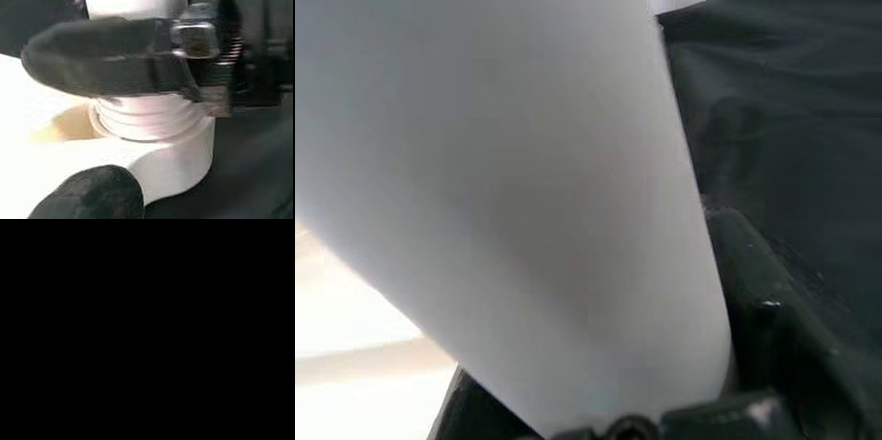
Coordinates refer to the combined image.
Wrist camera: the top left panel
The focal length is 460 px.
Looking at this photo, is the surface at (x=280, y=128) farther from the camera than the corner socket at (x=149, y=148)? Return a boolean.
true

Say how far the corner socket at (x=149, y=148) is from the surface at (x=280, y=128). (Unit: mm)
roughly 83 mm

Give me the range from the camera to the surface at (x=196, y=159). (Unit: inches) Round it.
roughly 8 in

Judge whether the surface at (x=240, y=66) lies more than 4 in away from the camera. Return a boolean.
true

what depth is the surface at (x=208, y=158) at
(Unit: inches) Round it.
roughly 8 in

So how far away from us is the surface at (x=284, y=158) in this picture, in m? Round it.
roughly 0.22 m

